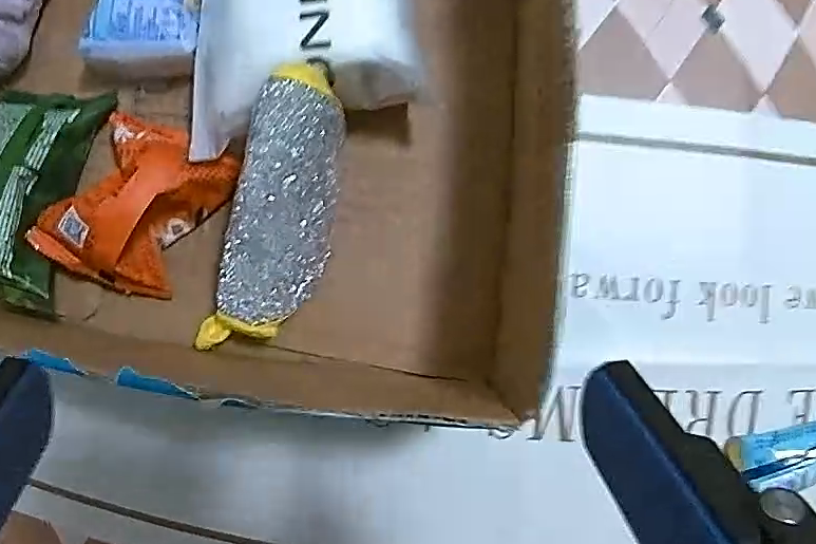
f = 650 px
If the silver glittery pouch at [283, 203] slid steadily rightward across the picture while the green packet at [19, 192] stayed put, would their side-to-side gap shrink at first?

no

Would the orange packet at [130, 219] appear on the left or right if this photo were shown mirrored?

right

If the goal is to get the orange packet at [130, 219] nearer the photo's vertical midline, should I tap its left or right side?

left

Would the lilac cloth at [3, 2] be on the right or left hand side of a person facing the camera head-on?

right

